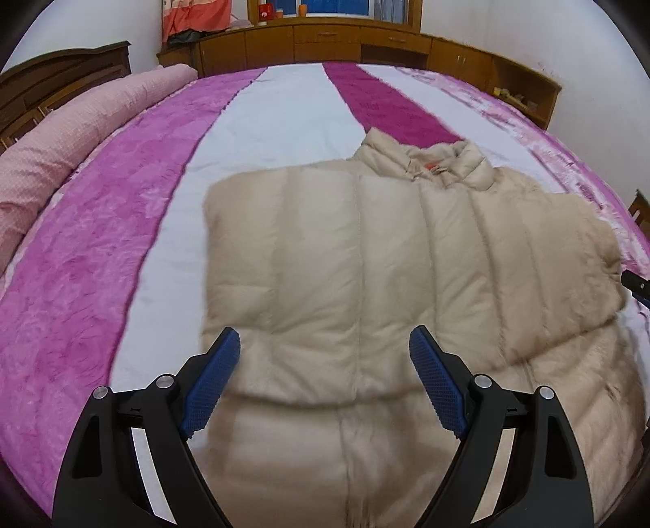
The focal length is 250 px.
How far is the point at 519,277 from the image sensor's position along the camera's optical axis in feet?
0.461

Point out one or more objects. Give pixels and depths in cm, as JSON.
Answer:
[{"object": "orange tag", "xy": [432, 167], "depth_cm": 26.8}, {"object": "jacket", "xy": [366, 260], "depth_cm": 14.4}]

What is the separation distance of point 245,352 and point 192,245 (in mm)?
140

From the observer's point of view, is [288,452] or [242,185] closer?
[288,452]

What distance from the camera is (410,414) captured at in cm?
11.4

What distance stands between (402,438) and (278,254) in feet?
0.407

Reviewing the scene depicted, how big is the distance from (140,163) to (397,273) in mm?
464

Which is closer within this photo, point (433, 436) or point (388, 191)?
point (433, 436)

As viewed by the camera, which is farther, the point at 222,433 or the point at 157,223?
the point at 157,223

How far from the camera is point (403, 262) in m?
0.146

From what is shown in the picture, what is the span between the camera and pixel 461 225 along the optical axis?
163mm

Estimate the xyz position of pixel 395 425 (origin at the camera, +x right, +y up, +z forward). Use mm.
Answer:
(39, -86, 111)

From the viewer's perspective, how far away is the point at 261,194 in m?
0.160

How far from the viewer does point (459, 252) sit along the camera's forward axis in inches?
6.02

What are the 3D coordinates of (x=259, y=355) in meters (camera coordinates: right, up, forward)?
(-0.035, -0.049, 0.128)

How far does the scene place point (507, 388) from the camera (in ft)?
0.375

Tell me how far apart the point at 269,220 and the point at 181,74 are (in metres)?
1.366

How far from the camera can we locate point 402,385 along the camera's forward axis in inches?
4.74
